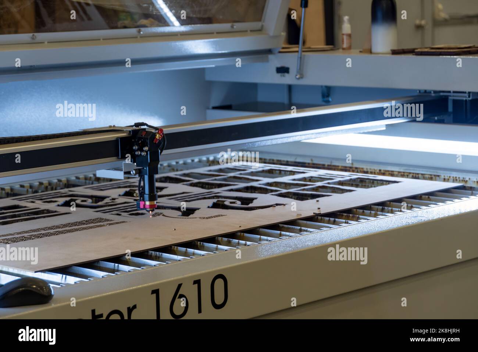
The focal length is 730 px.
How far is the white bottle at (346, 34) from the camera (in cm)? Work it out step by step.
Opposite edges: (346, 15), (346, 49)
Physical span ≈ 15.1 cm
Span in pixels = 49 − 15 = 34 px
Depth = focal length × physical span / span in pixels = 730 × 15.1 / 34 = 324.2 cm
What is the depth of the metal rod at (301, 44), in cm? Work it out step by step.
Opposite edges: (304, 0), (299, 79)
Physical span ≈ 32.0 cm
Span in pixels = √((304 − 299)² + (79 − 0)²) = 79 px
Depth = focal length × physical span / span in pixels = 730 × 32.0 / 79 = 295.7 cm
